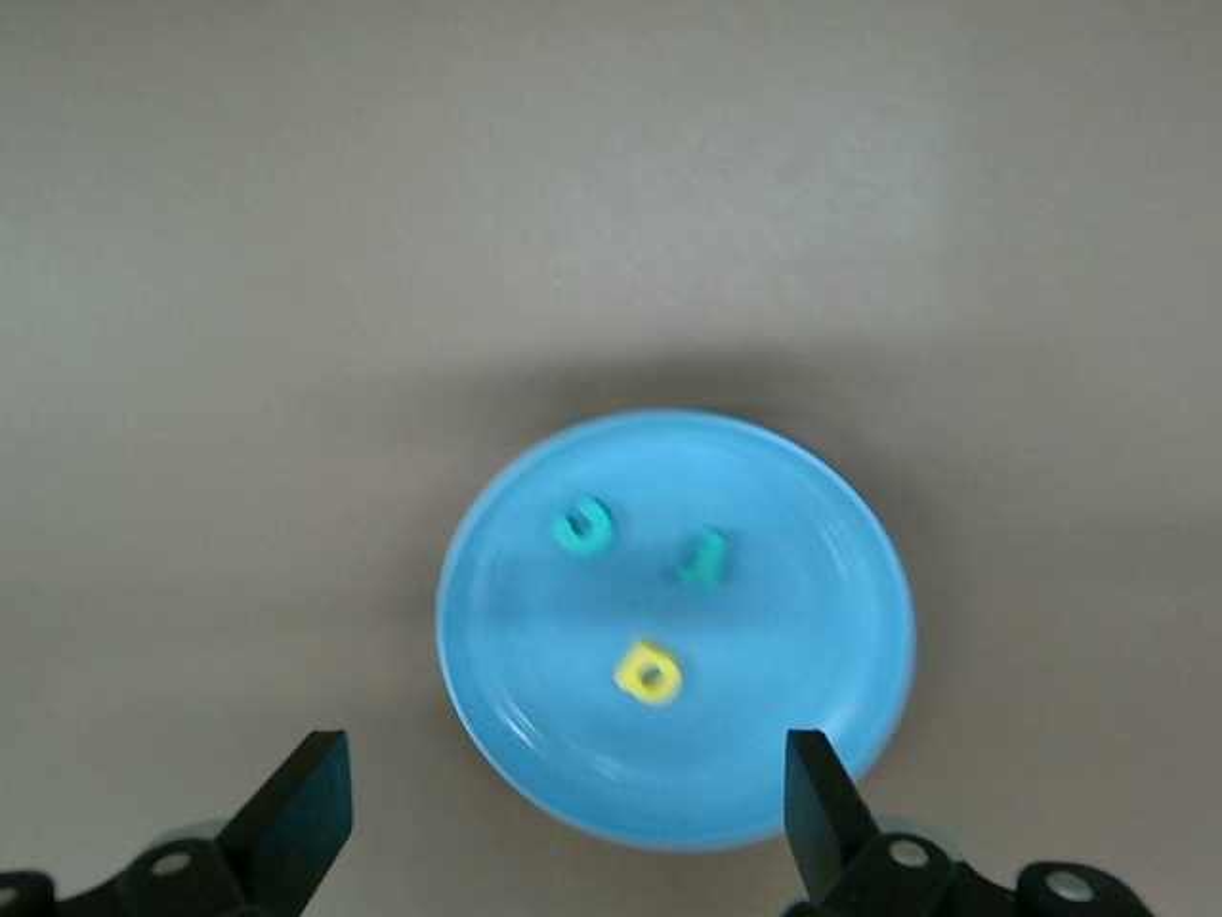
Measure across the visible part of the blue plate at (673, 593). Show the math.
True span ≈ 19.6 cm
Edges: (487, 756), (860, 498)
Apparent span = √((860 − 487)² + (756 − 498)²) = 454 px
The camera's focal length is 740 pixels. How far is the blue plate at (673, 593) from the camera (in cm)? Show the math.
Distance from the camera = focal length × true span / apparent span = 740 × 19.6 / 454 = 31.9 cm
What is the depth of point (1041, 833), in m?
0.341
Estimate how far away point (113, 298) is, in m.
0.322
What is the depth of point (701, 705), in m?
0.334
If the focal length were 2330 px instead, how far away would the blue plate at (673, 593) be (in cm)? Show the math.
Distance from the camera = focal length × true span / apparent span = 2330 × 19.6 / 454 = 100.6 cm
